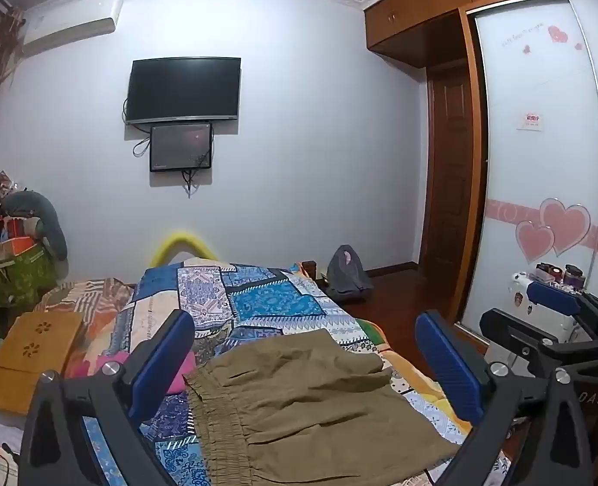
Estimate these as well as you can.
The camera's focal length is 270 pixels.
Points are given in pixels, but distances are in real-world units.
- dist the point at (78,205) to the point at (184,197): 2.6 feet
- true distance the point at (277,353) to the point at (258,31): 6.5 feet
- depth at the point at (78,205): 4.3 feet
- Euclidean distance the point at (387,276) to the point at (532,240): 5.1 feet
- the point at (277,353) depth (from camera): 1.8 feet
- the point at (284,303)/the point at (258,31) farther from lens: the point at (258,31)
